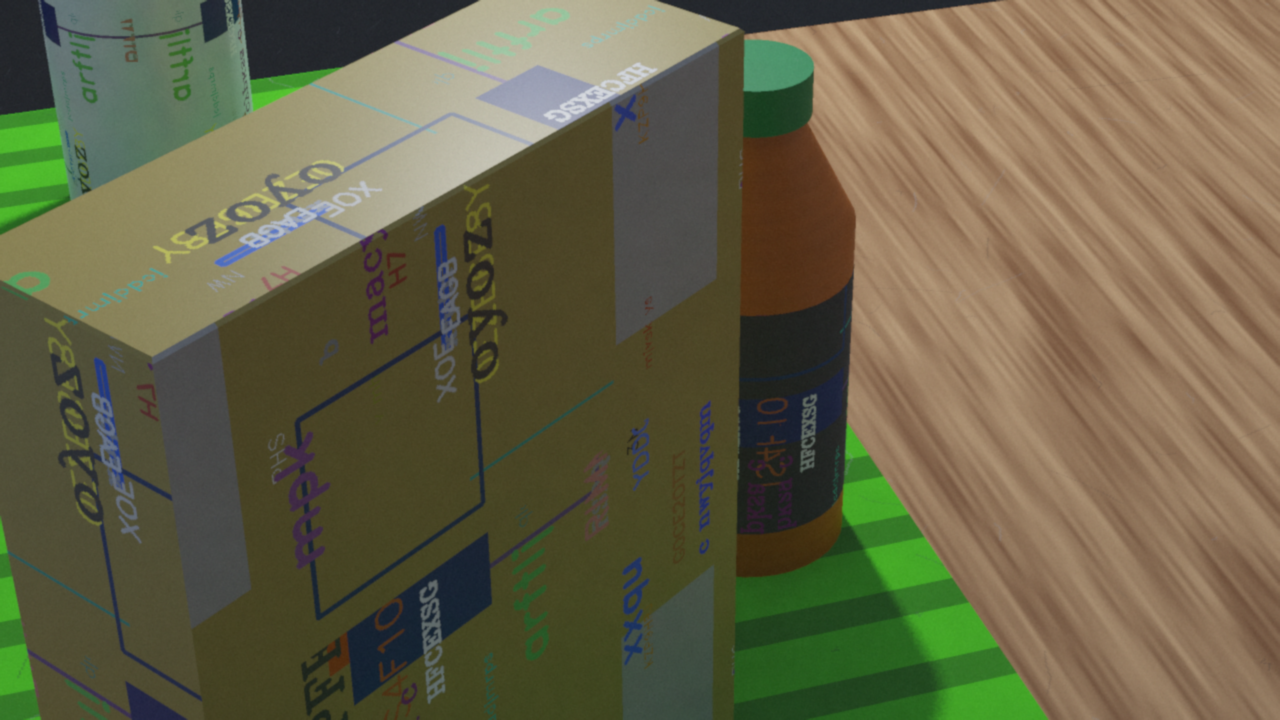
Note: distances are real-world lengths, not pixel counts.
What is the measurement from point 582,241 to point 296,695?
105mm

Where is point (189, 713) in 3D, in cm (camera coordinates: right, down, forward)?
(-8.3, 6.5, 42.8)

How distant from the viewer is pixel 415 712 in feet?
1.570

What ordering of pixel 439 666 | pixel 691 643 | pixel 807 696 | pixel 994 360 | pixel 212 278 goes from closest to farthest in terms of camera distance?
pixel 212 278 → pixel 439 666 → pixel 691 643 → pixel 807 696 → pixel 994 360

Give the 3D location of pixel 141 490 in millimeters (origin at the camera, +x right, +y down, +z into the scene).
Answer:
(-86, 23, 404)

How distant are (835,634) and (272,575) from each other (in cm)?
23.7

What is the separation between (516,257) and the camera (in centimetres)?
45.2

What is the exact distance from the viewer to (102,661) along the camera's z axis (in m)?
0.442

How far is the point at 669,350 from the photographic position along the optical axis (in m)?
0.508

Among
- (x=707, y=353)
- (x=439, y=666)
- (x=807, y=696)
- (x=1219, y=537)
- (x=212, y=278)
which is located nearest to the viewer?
(x=212, y=278)

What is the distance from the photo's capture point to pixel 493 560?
1.581 feet

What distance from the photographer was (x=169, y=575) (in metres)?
0.411

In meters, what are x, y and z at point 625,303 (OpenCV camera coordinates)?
(-0.003, -0.012, 0.488)

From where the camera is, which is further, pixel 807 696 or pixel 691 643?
pixel 807 696

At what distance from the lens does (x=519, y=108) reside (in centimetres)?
45.8

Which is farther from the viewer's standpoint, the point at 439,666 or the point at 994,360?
the point at 994,360

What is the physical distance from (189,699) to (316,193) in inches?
3.75

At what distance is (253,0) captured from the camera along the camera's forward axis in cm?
278.1

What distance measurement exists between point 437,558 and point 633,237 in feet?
0.254

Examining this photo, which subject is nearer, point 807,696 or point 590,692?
point 590,692

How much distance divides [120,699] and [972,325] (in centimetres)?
38.5

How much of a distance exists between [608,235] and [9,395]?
0.407ft

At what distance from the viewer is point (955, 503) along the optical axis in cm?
67.9
